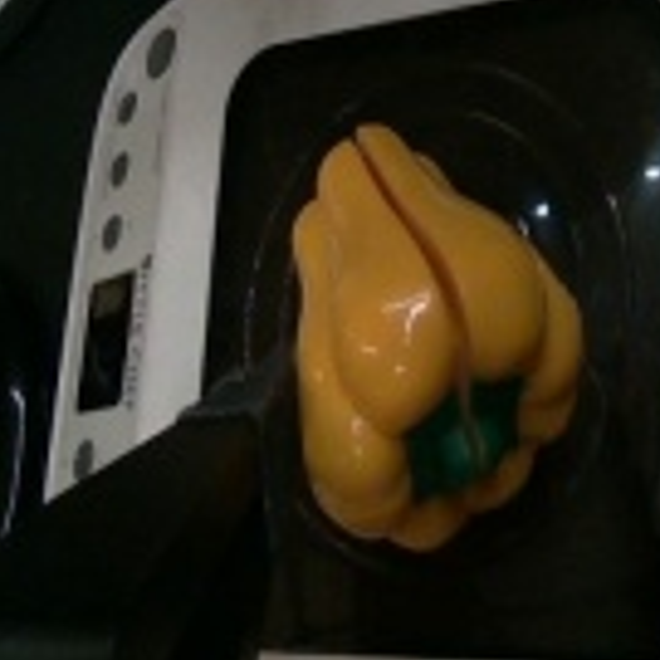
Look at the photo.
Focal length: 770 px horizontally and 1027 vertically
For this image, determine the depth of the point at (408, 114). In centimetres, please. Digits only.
18.9
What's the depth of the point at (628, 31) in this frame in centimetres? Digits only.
16.9
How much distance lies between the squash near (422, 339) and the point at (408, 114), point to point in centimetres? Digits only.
7.5
